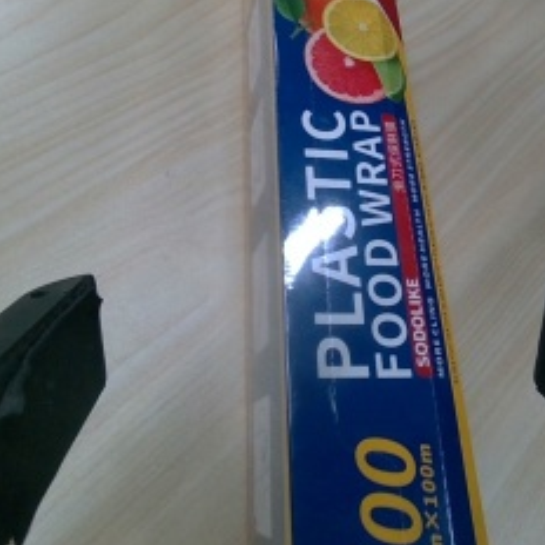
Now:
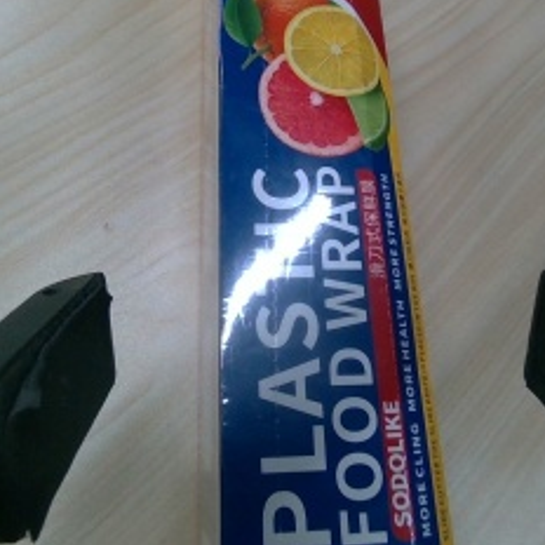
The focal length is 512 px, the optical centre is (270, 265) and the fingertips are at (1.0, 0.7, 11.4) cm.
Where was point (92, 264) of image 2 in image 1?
[156, 202]
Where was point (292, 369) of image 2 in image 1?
[337, 252]
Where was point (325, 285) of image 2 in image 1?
[359, 194]
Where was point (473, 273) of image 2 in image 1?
[471, 226]
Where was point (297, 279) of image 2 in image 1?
[338, 189]
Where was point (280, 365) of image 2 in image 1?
[328, 248]
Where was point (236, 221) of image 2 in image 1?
[290, 147]
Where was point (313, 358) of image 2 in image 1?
[352, 245]
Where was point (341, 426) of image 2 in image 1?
[375, 294]
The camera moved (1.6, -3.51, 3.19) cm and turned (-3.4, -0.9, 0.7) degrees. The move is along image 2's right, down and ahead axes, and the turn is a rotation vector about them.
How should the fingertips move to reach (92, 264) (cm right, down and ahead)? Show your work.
Same point in image 1: (156, 202)
Lens distortion: small
With the camera's turn undone = (156, 202) rotated by (3.4, 0.9, -0.7) degrees = (162, 173)
Parallax in y = 173 - 264 = -91 px
Pixels from centre = 173 - 265 = -92 px
Depth = (focal length * move down - pixels from centre * move ahead) / parallax = (512 * (-3.51) - (-92) * 3.19) / (-91) = (-1797.12 - (-293.48)) / (-91) = -1503.64 / (-91) = 16.5 cm
Right of the camera = (x - centre x) * depth / focal length = (92 - 270) * 16.5 / 512 = -5.7 cm
Down from the camera = (y - centre y) * depth / focal length = (264 - 265) * 16.5 / 512 = 0.0 cm
Offset = (right, down, depth) - fingertips = (-5.7, 0.0, 16.5) - (1.0, 0.7, 11.4) = (-6.7, -0.7, 5.1) cm
Between the fingers? no
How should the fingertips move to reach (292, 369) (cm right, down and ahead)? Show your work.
Same point in image 1: (337, 252)
Lens distortion: small
With the camera's turn undone = (337, 252) rotated by (3.4, 0.9, -0.7) degrees = (345, 221)
Parallax in y = 221 - 369 = -148 px
Pixels from centre = 221 - 265 = -44 px
Depth = (focal length * move down - pixels from centre * move ahead) / parallax = (512 * (-3.51) - (-44) * 3.19) / (-148) = (-1797.12 - (-140.36)) / (-148) = -1656.76 / (-148) = 11.2 cm
Right of the camera = (x - centre x) * depth / focal length = (292 - 270) * 11.2 / 512 = 0.5 cm
Down from the camera = (y - centre y) * depth / focal length = (369 - 265) * 11.2 / 512 = 2.3 cm
Offset = (right, down, depth) - fingertips = (0.5, 2.3, 11.2) - (1.0, 0.7, 11.4) = (-0.5, 1.6, -0.2) cm
Between the fingers? maybe
